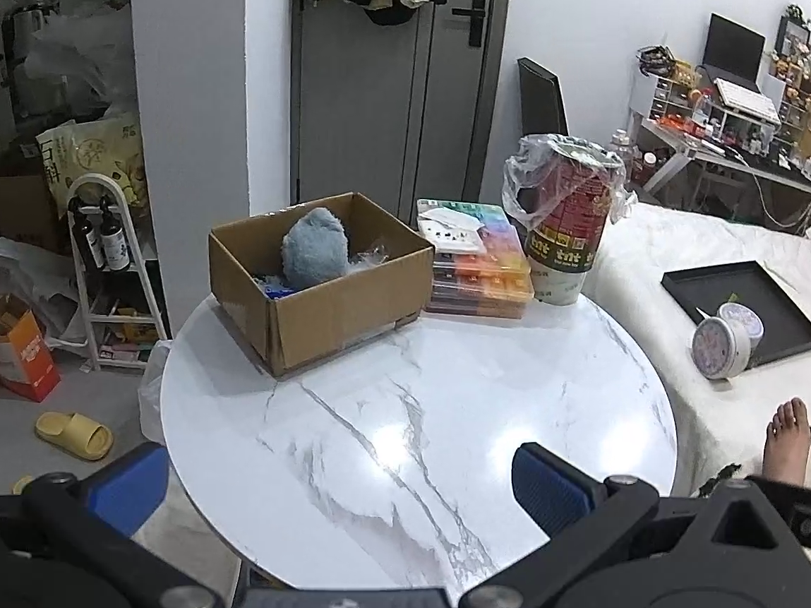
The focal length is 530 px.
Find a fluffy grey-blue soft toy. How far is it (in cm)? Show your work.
Pixel: (314, 250)
Edge pixels: (282, 257), (346, 236)
Span in pixels = sqrt((346 - 282)^2 + (257 - 236)^2) = 67 px
Real span: about 7.7 cm
Distance from the camera = focal length * real span / span in pixels = 530 * 7.7 / 67 = 60.9 cm
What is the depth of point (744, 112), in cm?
156.4
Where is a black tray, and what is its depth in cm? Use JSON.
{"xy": [742, 282], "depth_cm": 118.8}
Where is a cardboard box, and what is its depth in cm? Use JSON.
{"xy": [295, 330], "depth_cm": 49.9}
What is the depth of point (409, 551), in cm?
38.4
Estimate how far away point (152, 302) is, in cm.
133.5
